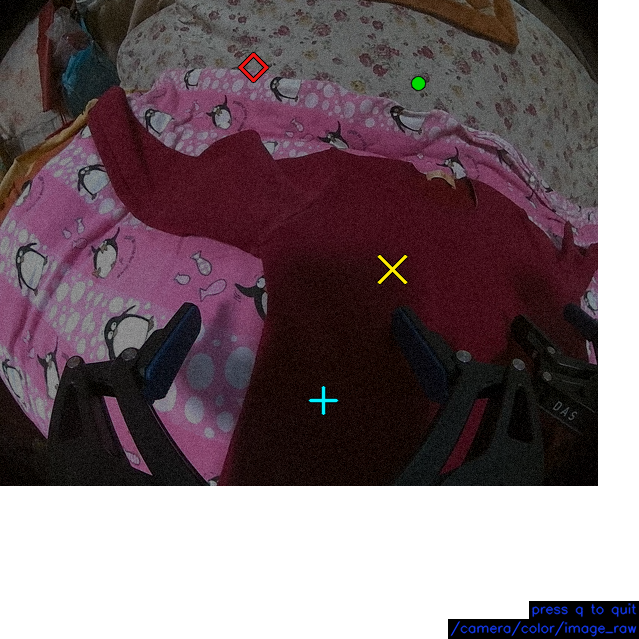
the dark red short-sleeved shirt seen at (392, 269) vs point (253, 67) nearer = the dark red short-sleeved shirt seen at (392, 269)
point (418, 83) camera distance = 10.0 inches
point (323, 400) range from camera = 3.7 inches
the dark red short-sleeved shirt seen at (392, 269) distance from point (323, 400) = 3.8 inches
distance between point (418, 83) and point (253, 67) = 10.9 inches
